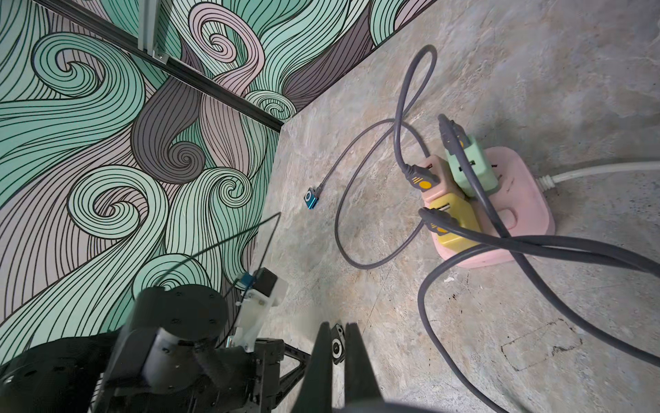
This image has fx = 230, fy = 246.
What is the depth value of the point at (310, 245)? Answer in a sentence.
The estimated depth of the point at (310, 245) from the camera is 45.9 cm.
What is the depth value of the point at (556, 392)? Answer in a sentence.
The estimated depth of the point at (556, 392) from the camera is 17.0 cm.
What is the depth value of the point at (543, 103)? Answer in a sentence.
The estimated depth of the point at (543, 103) from the camera is 23.1 cm.
